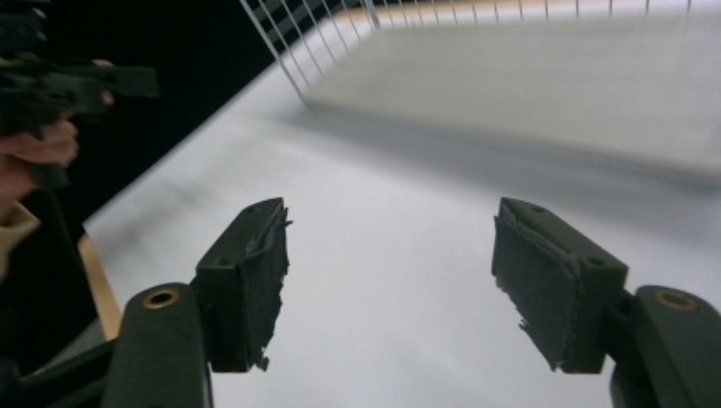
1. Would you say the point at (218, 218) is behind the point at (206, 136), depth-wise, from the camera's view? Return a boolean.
False
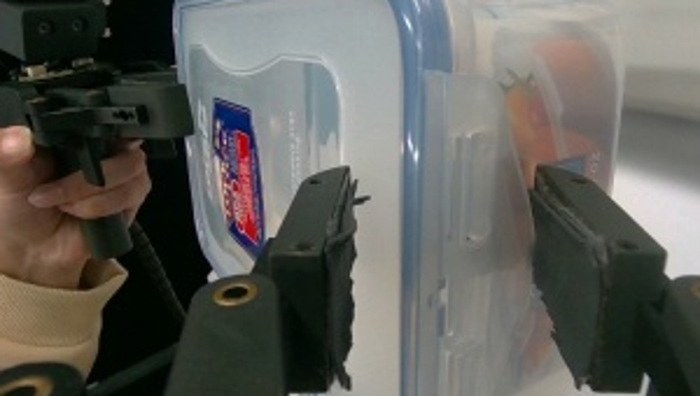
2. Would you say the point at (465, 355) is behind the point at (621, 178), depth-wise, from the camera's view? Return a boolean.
False
